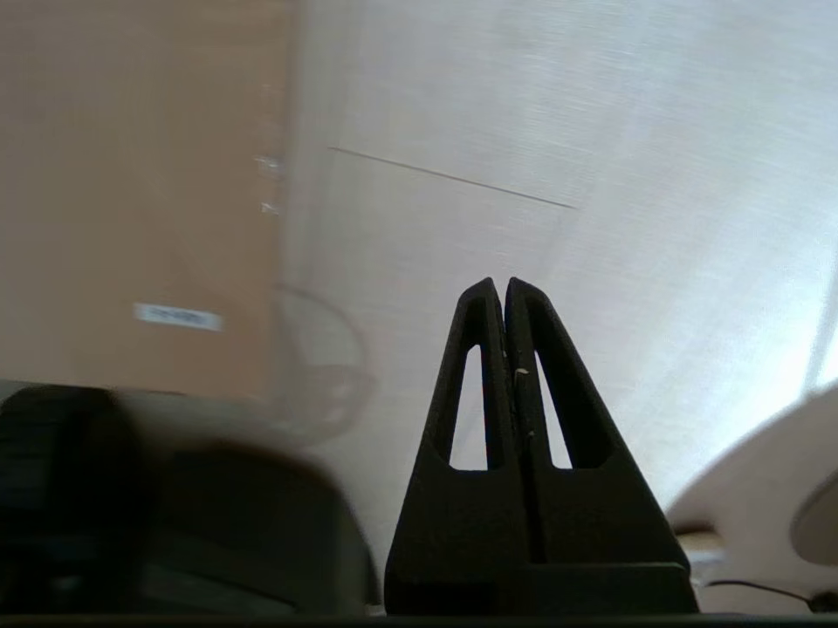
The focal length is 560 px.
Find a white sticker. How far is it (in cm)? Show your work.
Position in the image: (163, 315)
Opposite edges: (135, 311), (221, 322)
Apparent size = sqrt((221 - 135)^2 + (322 - 311)^2) = 87 px
Actual size ≈ 4.5 cm
Depth = focal length * actual size / apparent size = 560 * 4.5 / 87 = 29.0 cm
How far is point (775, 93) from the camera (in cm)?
42.6
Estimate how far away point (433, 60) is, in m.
0.383
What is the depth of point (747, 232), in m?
0.507
